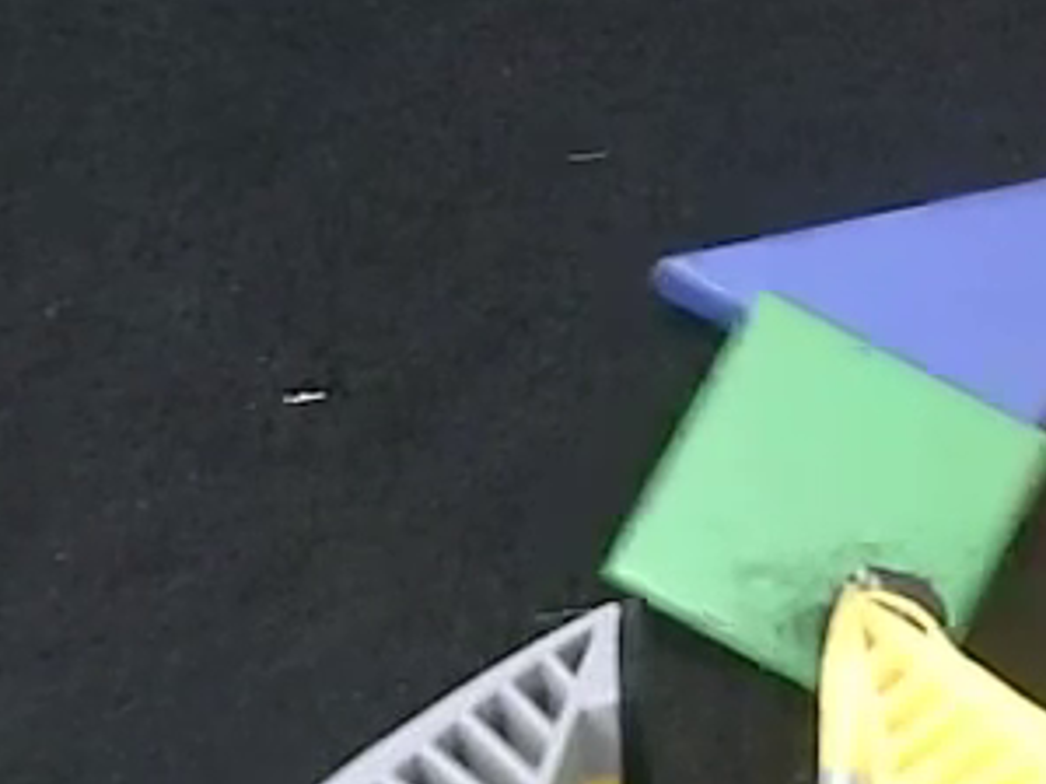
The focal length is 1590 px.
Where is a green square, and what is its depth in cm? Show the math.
Position in the image: (816, 463)
Edge pixels: (680, 428), (982, 591)
Size in pixels = √((982 - 680)² + (591 - 428)²) = 343 px
Physical size ≈ 3.5 cm
Distance = focal length · physical size / size in pixels = 1590 · 3.5 / 343 = 16.2 cm
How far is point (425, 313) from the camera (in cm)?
18.1
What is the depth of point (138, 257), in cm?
18.2
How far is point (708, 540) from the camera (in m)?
0.162
